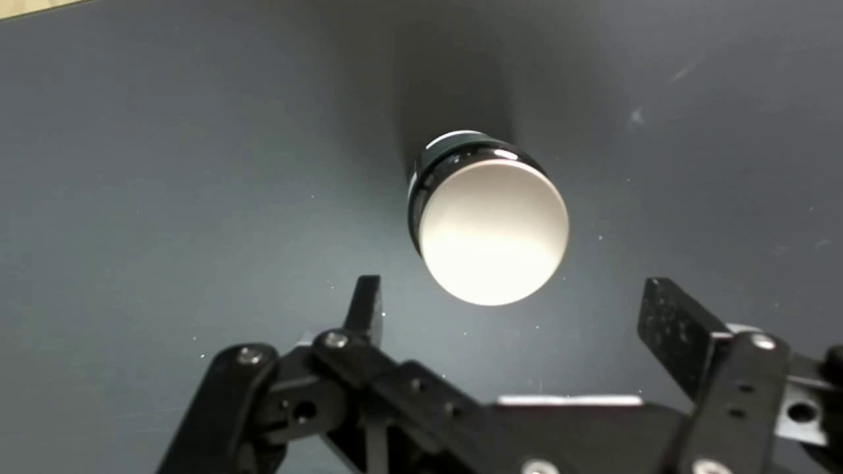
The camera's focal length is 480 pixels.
the pale round cap width across (m)	0.054
